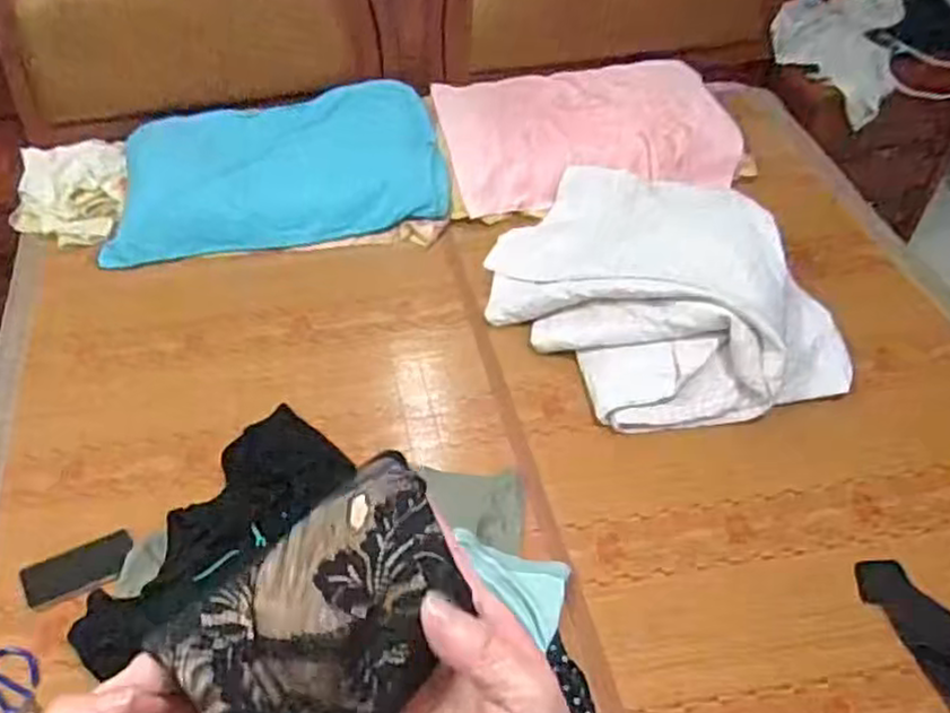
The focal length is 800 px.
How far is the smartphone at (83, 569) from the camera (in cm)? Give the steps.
Edges: (22, 592), (132, 548)
Actual span parallel to the image plane ≈ 17.4 cm
Span in pixels = √((132 - 22)² + (592 - 548)²) = 118 px
Distance = focal length · actual span / span in pixels = 800 · 17.4 / 118 = 118.0 cm
